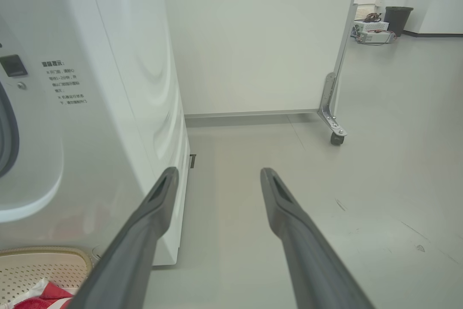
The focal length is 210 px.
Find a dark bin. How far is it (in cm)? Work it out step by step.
Pixel: (400, 15)
Opposite edges: (385, 13), (406, 22)
Size in the image = √((406 − 385)² + (22 − 13)²) = 23 px
True size ≈ 22.9 cm
Distance = focal length × true size ÷ size in the image = 210 × 22.9 ÷ 23 = 209.1 cm
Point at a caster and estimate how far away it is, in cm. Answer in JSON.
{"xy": [337, 138], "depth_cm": 76.7}
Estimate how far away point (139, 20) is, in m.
0.317
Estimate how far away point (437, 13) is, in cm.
182.1
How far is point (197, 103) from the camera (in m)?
0.856
